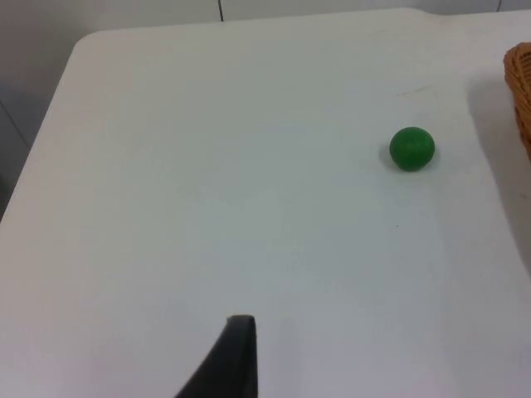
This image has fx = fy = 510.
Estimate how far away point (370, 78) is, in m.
0.633
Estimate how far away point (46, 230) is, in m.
0.507
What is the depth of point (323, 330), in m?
0.419
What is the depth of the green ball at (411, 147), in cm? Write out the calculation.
Actual span: about 4.2 cm
Edges: (396, 163), (427, 132)
Span in pixels = sqrt((427 - 396)^2 + (163 - 132)^2) = 44 px
Distance = focal length * actual span / span in pixels = 510 * 4.2 / 44 = 48.7 cm
